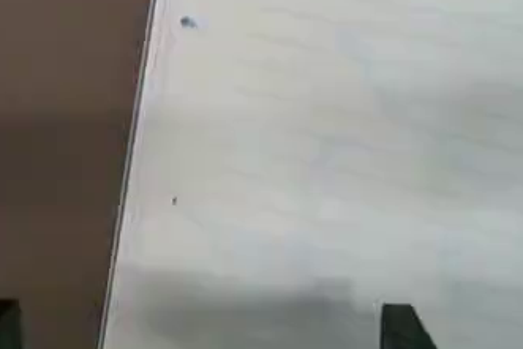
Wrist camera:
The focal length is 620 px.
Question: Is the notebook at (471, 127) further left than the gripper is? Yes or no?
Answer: no

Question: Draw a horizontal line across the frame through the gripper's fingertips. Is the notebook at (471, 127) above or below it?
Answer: above

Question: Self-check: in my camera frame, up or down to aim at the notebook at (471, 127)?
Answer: up

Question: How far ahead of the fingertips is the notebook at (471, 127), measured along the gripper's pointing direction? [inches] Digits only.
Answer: 1.0

